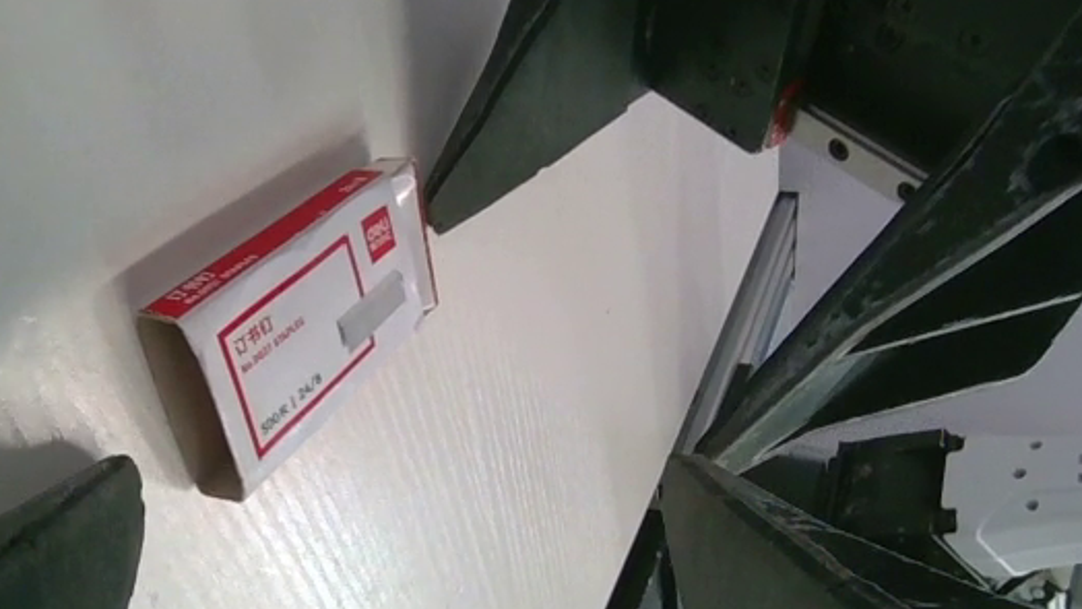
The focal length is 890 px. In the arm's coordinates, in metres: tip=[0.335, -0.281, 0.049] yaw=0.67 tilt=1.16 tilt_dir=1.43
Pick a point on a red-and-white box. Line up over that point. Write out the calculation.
Red-and-white box: pixel (288, 318)
Where the gripper would land: (261, 450)
Error right in the image ≈ 0.009 m
Error up in the image ≈ 0.024 m
Image right, in the arm's axes = (cos(yaw), sin(yaw)) = (cos(0.67), sin(0.67)) = (0.784, 0.621)
Image up, in the arm's axes = (-sin(yaw), cos(yaw)) = (-0.621, 0.784)
Move = error right × image right + error up × image up = 0.009 × (0.784, 0.621) + 0.024 × (-0.621, 0.784) = (-0.008, 0.024) m
New position = tip + move = (0.335, -0.281) + (-0.008, 0.024) = (0.327, -0.257) m
Length of the move = √((-0.008)² + 0.024²) = 0.025 m
Lined up to begin with (within 0.02 m)? 0.025 ≥ 0.02, so no
